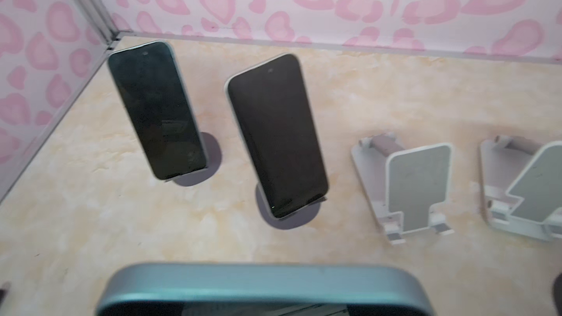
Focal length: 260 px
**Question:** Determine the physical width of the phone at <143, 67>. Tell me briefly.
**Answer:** I'd estimate 0.069 m.

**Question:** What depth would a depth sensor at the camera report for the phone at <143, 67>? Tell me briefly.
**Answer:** Depth: 0.281 m.

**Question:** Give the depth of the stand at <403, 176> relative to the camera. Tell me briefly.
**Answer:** Estimated at 0.258 m.

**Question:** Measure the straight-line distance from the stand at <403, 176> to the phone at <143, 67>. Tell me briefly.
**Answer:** Roughly 0.288 m in a straight line.

